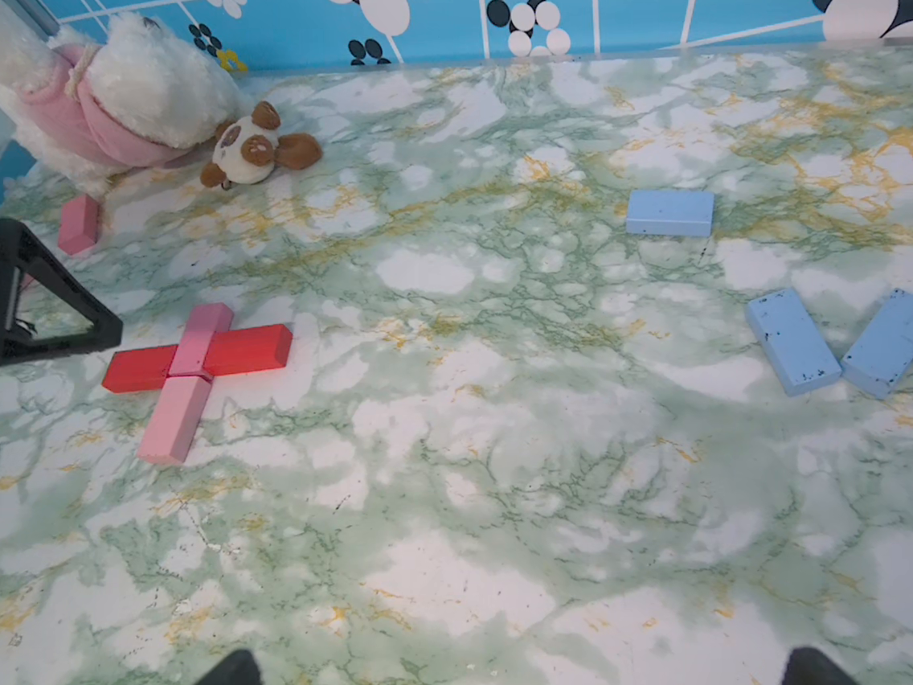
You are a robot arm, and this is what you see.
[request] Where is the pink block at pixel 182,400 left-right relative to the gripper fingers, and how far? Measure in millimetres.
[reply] left 245 mm
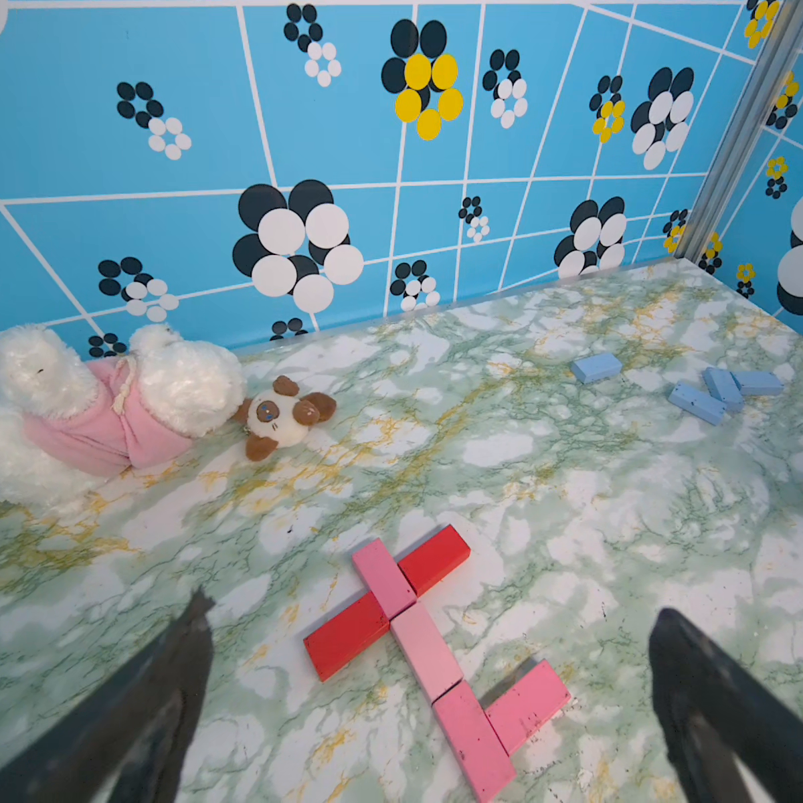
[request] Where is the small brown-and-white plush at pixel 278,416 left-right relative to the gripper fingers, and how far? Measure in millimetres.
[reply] left 153 mm
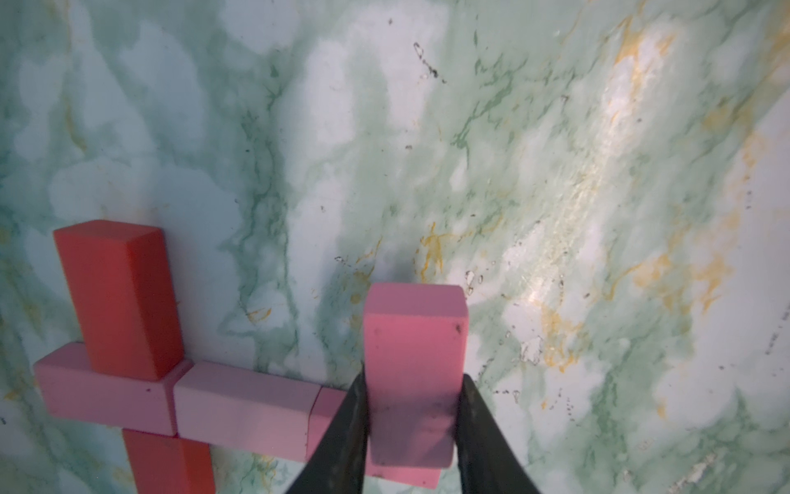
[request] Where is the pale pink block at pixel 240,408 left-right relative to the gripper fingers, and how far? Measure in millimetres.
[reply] left 73 mm
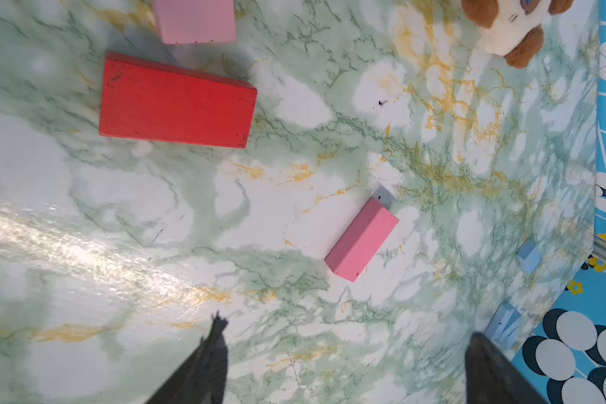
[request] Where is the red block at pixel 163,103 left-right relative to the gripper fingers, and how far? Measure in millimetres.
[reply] left 77 mm
